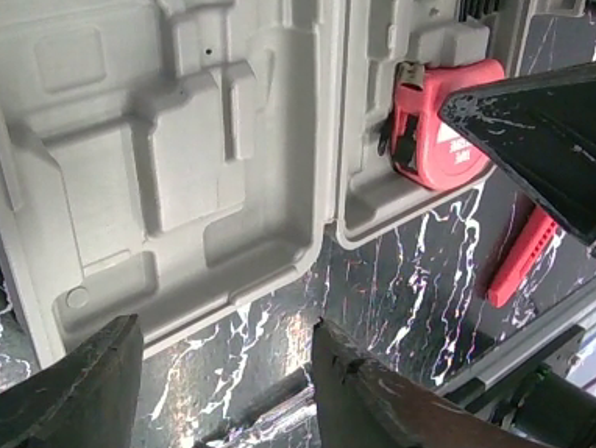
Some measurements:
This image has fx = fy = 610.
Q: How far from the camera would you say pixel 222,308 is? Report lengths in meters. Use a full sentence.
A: The camera's distance to pixel 222,308 comes out to 0.226m.
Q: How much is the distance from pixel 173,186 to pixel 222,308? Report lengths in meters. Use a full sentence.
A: Going straight from pixel 173,186 to pixel 222,308 covers 0.054m.
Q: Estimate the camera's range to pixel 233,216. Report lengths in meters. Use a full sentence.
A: The estimated depth of pixel 233,216 from the camera is 0.235m.
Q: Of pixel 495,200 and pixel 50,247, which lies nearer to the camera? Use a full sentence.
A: In this photo, of pixel 495,200 and pixel 50,247, the one closer to the camera is pixel 50,247.
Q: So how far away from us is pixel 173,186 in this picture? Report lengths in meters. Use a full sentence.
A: The z-distance from the camera to pixel 173,186 is 0.195m.
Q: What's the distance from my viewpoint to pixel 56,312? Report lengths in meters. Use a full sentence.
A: The picture puts pixel 56,312 at a depth of 0.188m.
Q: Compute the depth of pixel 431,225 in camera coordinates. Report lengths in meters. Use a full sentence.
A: Pixel 431,225 is at a depth of 0.361m.
